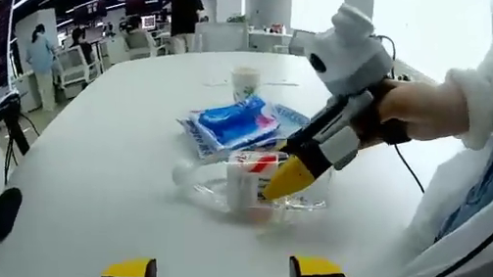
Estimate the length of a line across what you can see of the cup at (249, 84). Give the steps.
Actual span ~ 5.4 cm
Endpoints: (232, 84), (259, 84)
Span in pixels = 259 - 232 = 27 px
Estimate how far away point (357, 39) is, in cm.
12.2
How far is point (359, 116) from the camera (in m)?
0.144
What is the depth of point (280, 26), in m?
3.063
